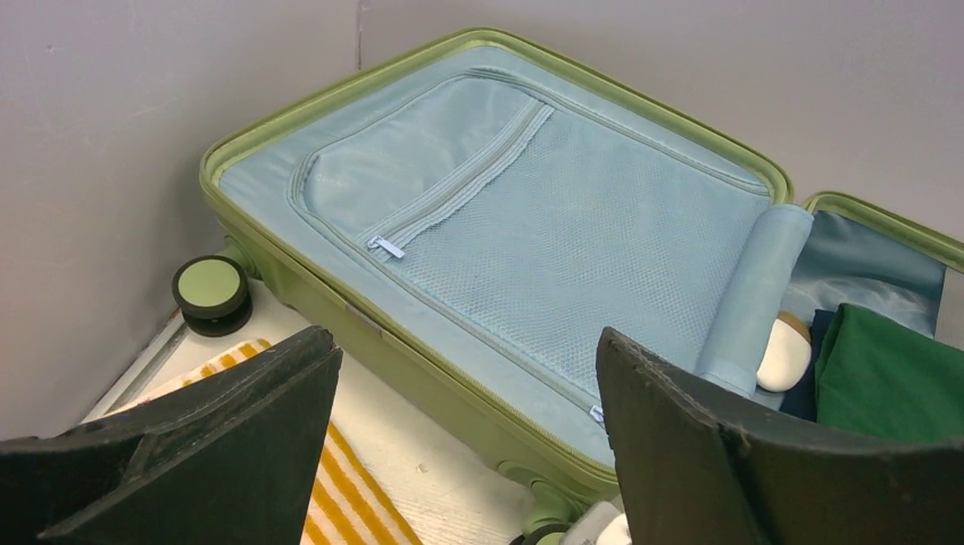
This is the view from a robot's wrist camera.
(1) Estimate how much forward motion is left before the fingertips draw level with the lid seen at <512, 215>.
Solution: 10.1 in
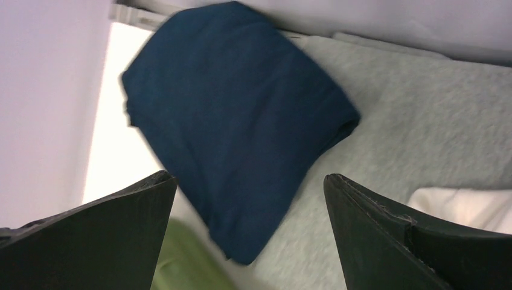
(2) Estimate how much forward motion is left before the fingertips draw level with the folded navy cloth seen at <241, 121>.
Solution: 4.1 in
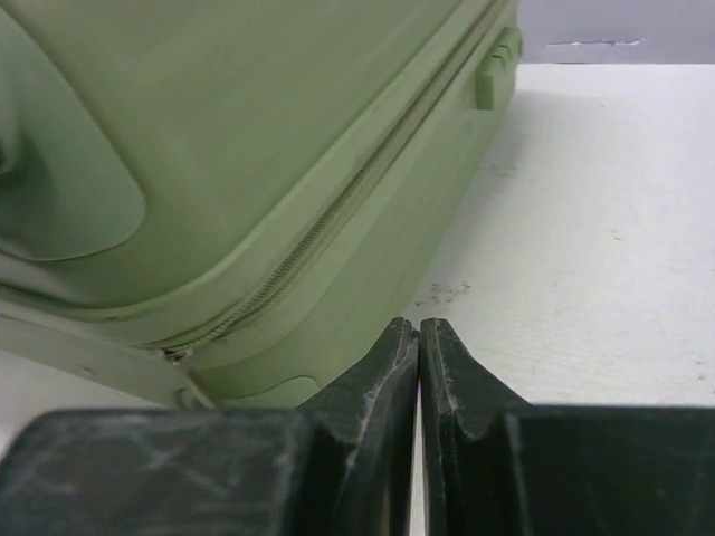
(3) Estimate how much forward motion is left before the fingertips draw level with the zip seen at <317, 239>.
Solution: 2.0 in
